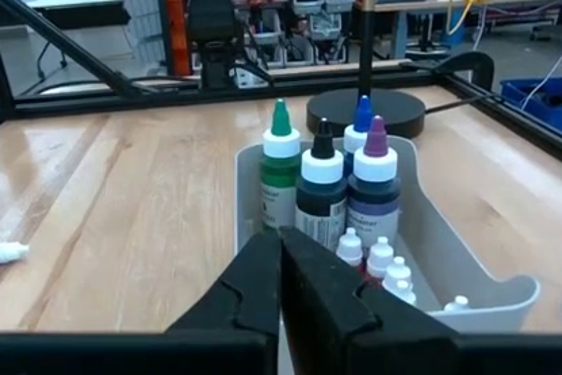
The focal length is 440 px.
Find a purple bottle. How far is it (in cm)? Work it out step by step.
Pixel: (373, 180)
Edges: (371, 244), (378, 117)
Size in the image = sqrt((378 - 371)^2 + (244 - 117)^2) = 127 px
True size: about 8.5 cm
Distance = focal length * true size / size in the image = 440 * 8.5 / 127 = 29.4 cm
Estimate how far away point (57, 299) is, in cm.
32.8
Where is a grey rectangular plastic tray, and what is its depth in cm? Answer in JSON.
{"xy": [451, 275], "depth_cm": 27.0}
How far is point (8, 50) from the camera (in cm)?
380.8
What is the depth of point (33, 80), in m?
3.44
